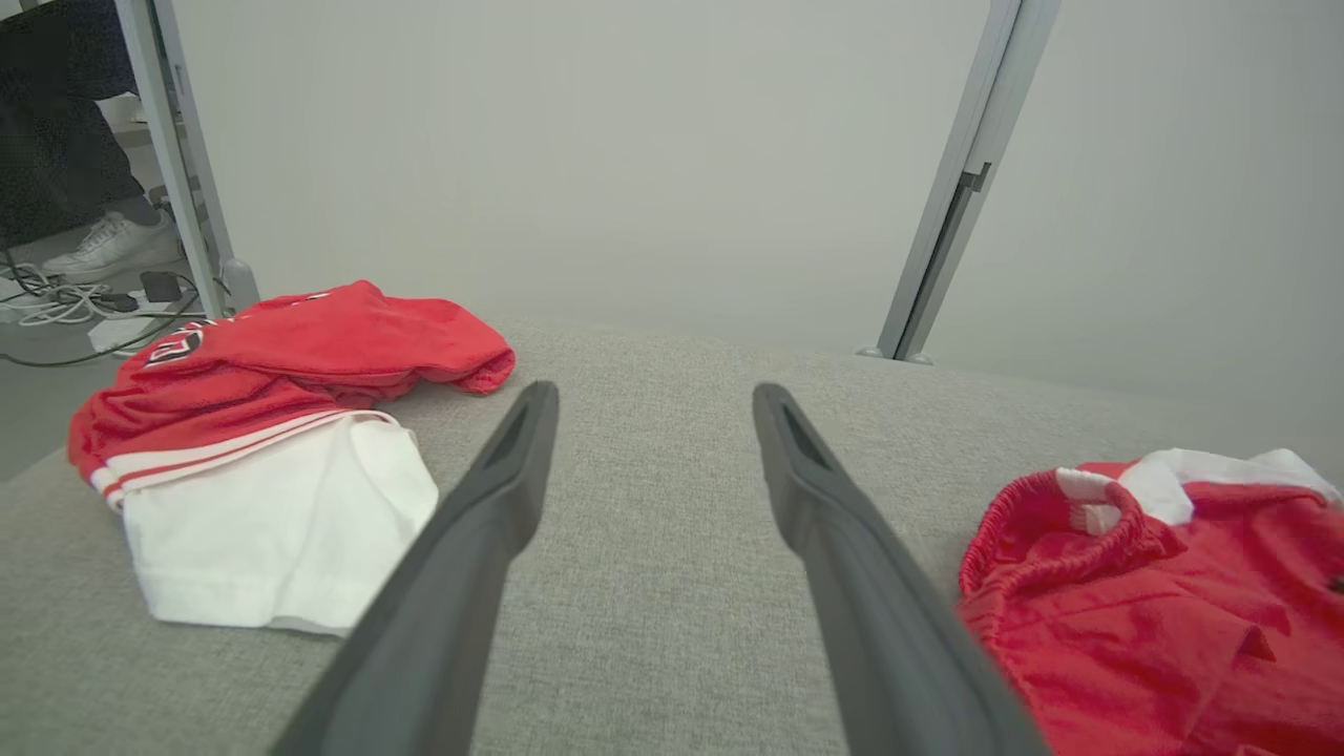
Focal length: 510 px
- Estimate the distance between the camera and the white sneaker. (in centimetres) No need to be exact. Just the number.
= 113
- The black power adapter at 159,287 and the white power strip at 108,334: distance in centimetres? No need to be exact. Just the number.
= 17
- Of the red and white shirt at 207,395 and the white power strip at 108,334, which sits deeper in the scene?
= white power strip
